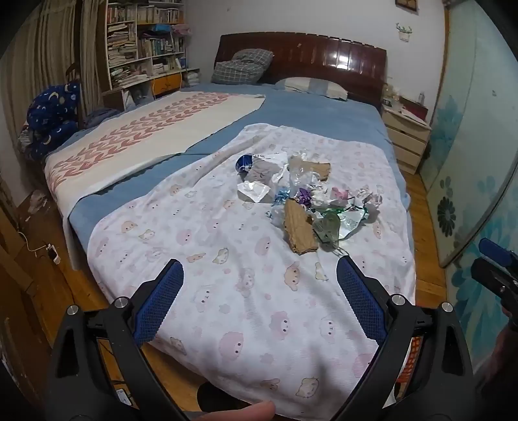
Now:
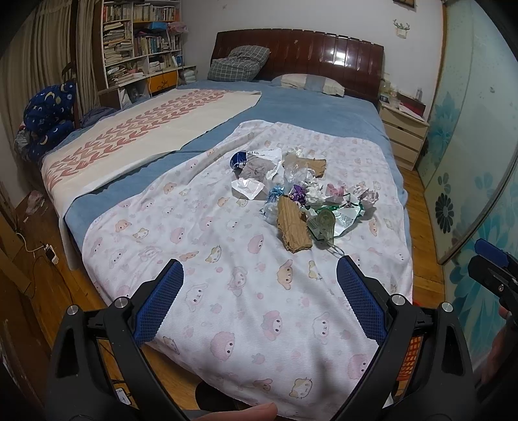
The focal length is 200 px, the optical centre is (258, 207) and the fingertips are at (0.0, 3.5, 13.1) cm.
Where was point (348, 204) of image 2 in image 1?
[352, 207]
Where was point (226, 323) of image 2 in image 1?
[235, 323]
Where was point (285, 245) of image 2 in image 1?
[291, 247]
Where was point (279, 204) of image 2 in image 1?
[285, 207]
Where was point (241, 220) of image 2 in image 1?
[247, 222]
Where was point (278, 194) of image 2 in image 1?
[284, 197]
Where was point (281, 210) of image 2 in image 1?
[288, 213]
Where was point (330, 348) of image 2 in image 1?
[336, 348]
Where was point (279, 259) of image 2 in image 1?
[286, 261]
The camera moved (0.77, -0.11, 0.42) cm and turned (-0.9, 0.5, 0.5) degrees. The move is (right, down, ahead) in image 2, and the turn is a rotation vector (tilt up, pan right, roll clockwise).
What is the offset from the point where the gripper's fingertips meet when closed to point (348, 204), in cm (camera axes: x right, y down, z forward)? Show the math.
Same point in image 1: (352, 207)
Lens distortion: small
With the camera's turn undone = (352, 207) rotated by (0.9, -0.5, -0.5) degrees = (350, 203)
Shift in x = 350 - 348 = 2 px, too small to triangulate
Estimated depth ~ 32.3 cm
Right of the camera ~ 15.6 cm
Down from the camera ~ -0.6 cm
Offset = (right, down, depth) - fingertips = (15.6, -0.6, 32.3) - (0.0, 3.5, 13.1) = (15.6, -4.1, 19.2) cm
If I closed now, would that point be between the fingertips? no
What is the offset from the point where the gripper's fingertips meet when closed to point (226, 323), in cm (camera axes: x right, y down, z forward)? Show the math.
Same point in image 1: (235, 323)
Lens distortion: too large to triangulate
Estimated depth ~ 17.6 cm
Right of the camera ~ -3.3 cm
Down from the camera ~ 11.7 cm
Offset = (right, down, depth) - fingertips = (-3.3, 11.7, 17.6) - (0.0, 3.5, 13.1) = (-3.3, 8.2, 4.5) cm
If I closed now, would that point be between the fingertips? no
